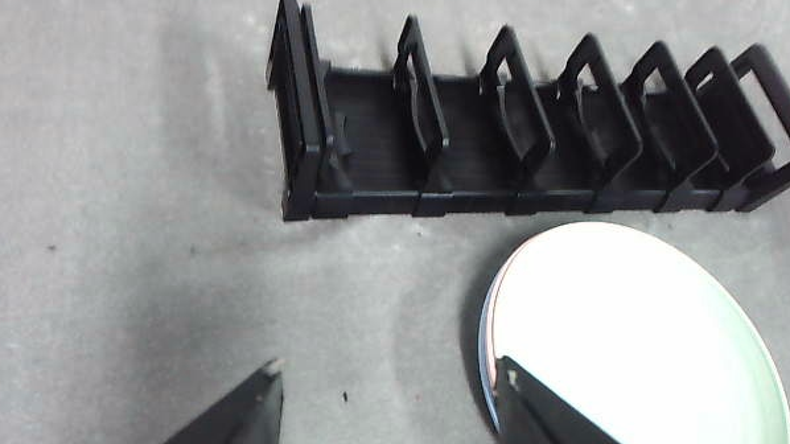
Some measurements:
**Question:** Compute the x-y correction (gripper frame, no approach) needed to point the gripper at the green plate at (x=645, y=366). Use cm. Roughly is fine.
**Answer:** The gripper should go 17 centimetres to the right and 15 centimetres down.

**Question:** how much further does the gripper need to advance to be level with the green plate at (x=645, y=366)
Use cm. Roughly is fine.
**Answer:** Estimated 24 centimetres.

